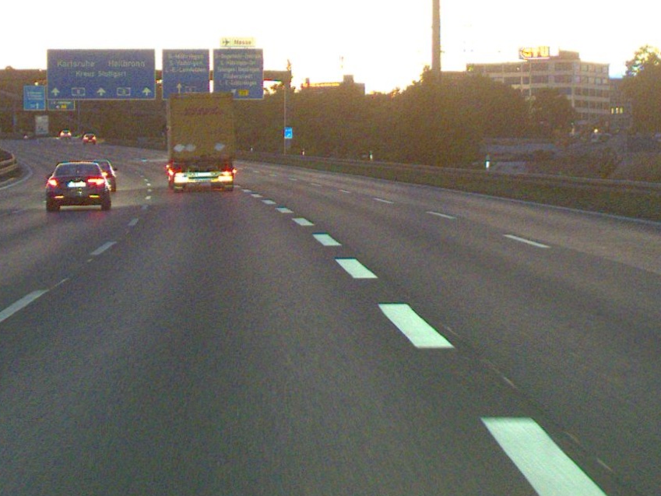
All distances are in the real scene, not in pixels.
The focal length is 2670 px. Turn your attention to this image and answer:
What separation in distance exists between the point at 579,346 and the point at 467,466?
8.41m

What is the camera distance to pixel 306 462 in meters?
13.6

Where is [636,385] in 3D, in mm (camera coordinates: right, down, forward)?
(2052, 920, 17992)

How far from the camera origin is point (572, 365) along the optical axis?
64.4 ft

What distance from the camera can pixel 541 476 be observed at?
510 inches

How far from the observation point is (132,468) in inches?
527

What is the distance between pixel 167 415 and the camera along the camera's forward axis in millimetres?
15975

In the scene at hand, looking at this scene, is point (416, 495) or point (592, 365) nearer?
point (416, 495)

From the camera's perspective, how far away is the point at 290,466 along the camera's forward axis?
1340cm

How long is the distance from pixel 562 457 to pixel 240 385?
4.65 m

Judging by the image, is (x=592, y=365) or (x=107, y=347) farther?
(x=107, y=347)

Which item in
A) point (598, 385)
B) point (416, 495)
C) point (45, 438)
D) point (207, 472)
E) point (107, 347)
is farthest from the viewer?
point (107, 347)

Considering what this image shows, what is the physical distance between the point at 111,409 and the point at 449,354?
16.5 feet

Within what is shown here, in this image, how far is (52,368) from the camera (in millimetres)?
19639

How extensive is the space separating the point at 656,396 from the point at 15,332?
327 inches

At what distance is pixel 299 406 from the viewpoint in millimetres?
16692

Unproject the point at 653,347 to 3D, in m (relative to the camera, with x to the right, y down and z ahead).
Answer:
(2.59, 0.79, 21.49)

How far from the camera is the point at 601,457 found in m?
13.8

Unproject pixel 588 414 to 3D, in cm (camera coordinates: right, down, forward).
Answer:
(155, 99, 1611)

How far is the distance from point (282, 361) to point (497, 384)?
8.38 ft

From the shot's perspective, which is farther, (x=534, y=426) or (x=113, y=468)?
(x=534, y=426)

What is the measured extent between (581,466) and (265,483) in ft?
5.45

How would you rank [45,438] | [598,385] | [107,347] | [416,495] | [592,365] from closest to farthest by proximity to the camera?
1. [416,495]
2. [45,438]
3. [598,385]
4. [592,365]
5. [107,347]
